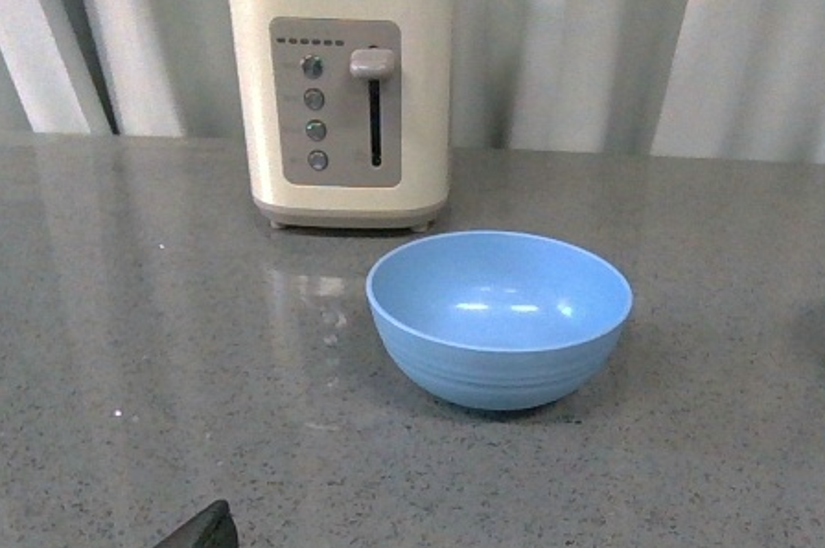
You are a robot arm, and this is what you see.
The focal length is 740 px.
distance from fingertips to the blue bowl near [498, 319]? 343 mm from the fingertips.
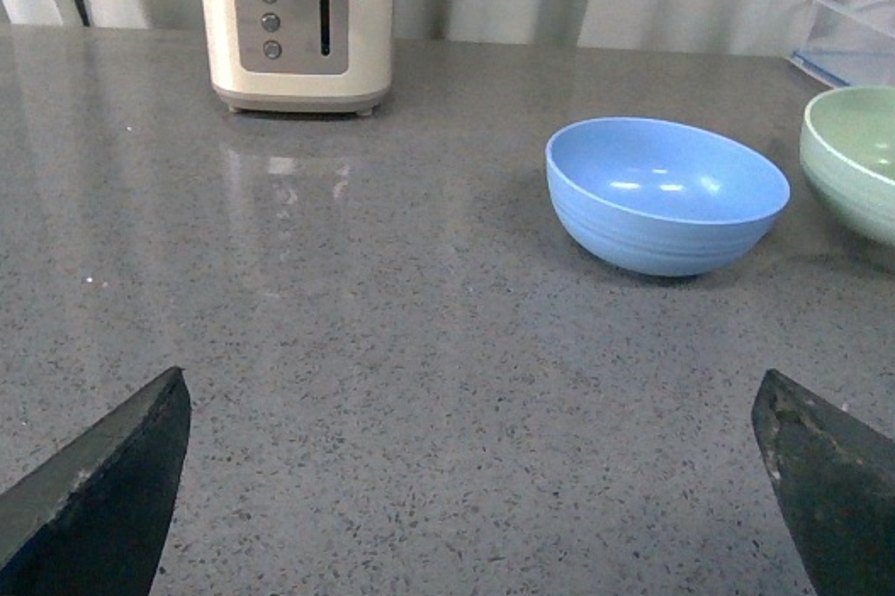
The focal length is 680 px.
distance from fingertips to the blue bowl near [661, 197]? 374 mm from the fingertips.
